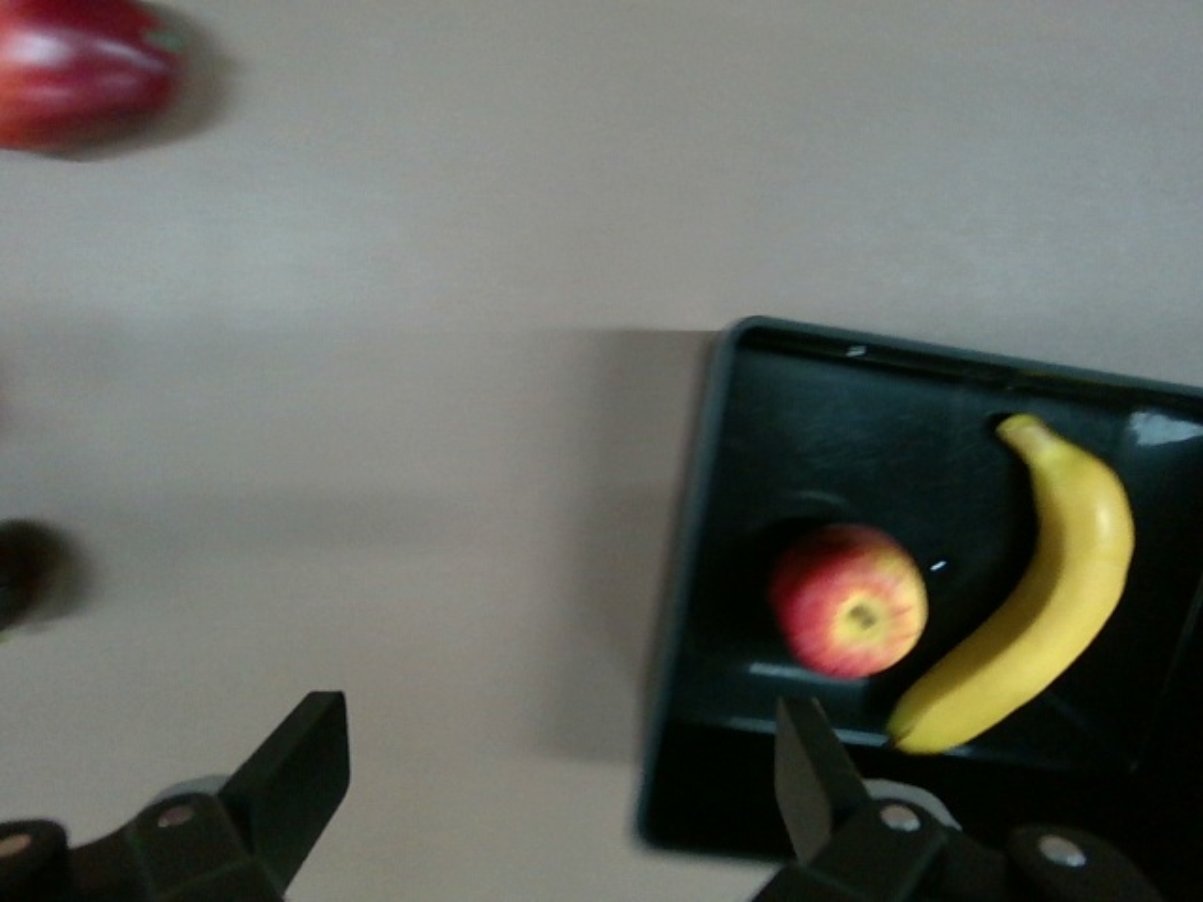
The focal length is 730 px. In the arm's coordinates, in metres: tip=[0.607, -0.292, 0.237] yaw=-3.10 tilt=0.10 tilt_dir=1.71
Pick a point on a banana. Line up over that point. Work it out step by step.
Banana: pixel (1066, 592)
Spot straight below the gripper: (584, 495)
Gap right in the image ≈ 0.245 m
Gap up in the image ≈ -0.048 m
Image right, in the arm's axes = (cos(yaw), sin(yaw)) = (cos(-3.10), sin(-3.10)) = (-0.999, -0.042)
Image up, in the arm's axes = (-sin(yaw), cos(yaw)) = (0.042, -0.999)
Move = gap right × image right + gap up × image up = 0.245 × (-0.999, -0.042) + (-0.048) × (0.042, -0.999) = (-0.247, 0.038) m
Target = tip + move = (0.607, -0.292) + (-0.247, 0.038) = (0.360, -0.254) m
Length of the move = √((-0.247)² + 0.038²) = 0.250 m
Already lined up (within 0.02 m)? 0.250 ≥ 0.02, so no
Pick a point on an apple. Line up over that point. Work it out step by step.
Apple: pixel (846, 587)
Spot straight below the gripper: (584, 495)
Gap right in the image ≈ 0.123 m
Gap up in the image ≈ -0.031 m
Image right, in the arm's axes = (cos(yaw), sin(yaw)) = (cos(-3.10), sin(-3.10)) = (-0.999, -0.042)
Image up, in the arm's axes = (-sin(yaw), cos(yaw)) = (0.042, -0.999)
Move = gap right × image right + gap up × image up = 0.123 × (-0.999, -0.042) + (-0.031) × (0.042, -0.999) = (-0.124, 0.026) m
Target = tip + move = (0.607, -0.292) + (-0.124, 0.026) = (0.483, -0.266) m
Length of the move = √((-0.124)² + 0.026²) = 0.127 m
Already lined up (within 0.02 m)? 0.127 ≥ 0.02, so no
